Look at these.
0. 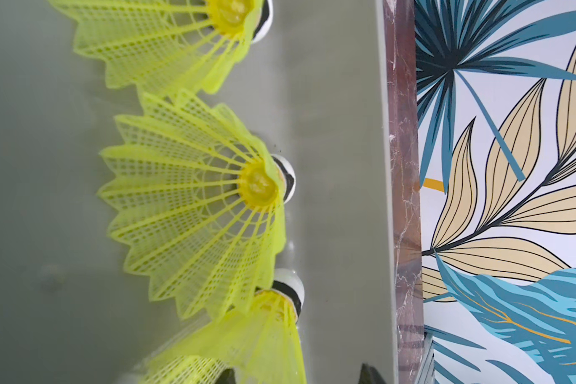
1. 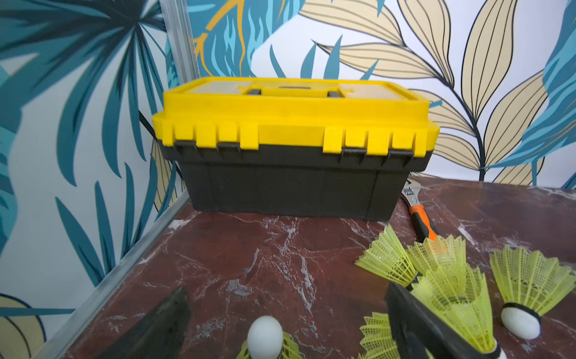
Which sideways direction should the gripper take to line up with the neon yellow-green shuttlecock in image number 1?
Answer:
right
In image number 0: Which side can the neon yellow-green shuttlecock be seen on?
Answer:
left
